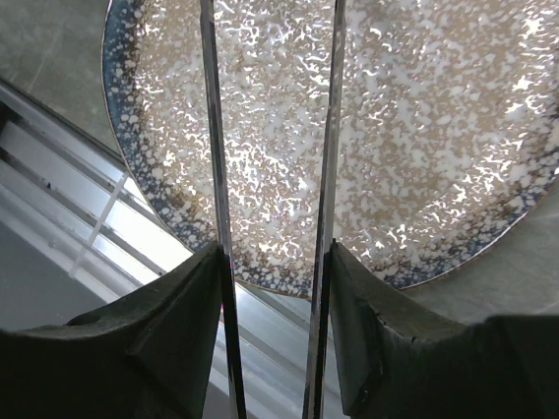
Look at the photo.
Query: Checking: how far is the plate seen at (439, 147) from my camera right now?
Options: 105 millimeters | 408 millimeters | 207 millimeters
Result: 207 millimeters
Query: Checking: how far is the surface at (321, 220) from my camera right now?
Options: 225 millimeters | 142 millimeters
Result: 225 millimeters
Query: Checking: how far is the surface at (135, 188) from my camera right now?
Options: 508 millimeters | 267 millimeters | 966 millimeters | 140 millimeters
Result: 267 millimeters
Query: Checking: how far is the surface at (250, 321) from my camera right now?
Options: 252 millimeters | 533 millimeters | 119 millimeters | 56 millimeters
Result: 252 millimeters
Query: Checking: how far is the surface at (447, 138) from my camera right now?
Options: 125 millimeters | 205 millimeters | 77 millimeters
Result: 205 millimeters
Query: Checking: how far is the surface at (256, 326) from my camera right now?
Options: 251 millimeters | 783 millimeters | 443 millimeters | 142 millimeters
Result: 251 millimeters
